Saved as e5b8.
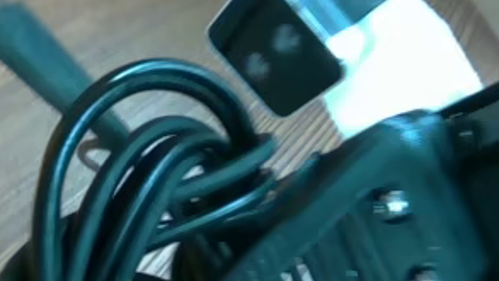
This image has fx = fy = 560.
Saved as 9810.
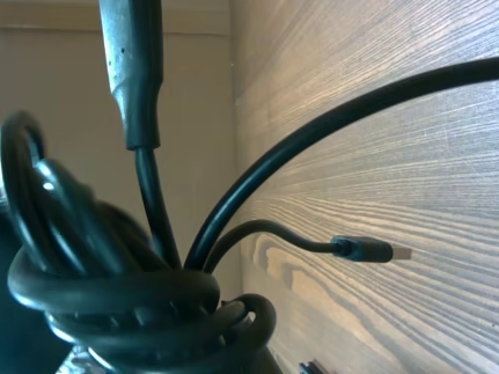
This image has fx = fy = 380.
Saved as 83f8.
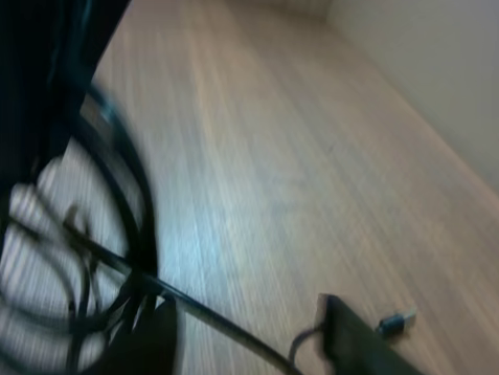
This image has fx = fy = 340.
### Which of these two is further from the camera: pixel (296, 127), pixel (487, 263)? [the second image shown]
Pixel (296, 127).

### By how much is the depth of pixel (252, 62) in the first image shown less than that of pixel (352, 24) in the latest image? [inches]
22.0 inches.

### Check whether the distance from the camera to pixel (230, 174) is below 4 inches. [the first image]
No.

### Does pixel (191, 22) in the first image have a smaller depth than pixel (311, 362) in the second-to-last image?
Yes.

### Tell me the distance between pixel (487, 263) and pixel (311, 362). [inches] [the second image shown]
Roughly 13.9 inches.

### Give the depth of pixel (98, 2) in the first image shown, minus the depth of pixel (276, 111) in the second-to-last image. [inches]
-8.6 inches.

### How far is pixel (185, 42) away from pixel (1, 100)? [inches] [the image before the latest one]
Roughly 17.7 inches.

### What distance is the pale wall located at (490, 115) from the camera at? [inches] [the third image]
Roughly 18.0 inches.

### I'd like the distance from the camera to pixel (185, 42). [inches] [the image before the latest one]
Roughly 35.0 inches.

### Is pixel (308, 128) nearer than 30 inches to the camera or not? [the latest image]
Yes.

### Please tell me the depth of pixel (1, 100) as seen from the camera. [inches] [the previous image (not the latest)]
Roughly 31.2 inches.

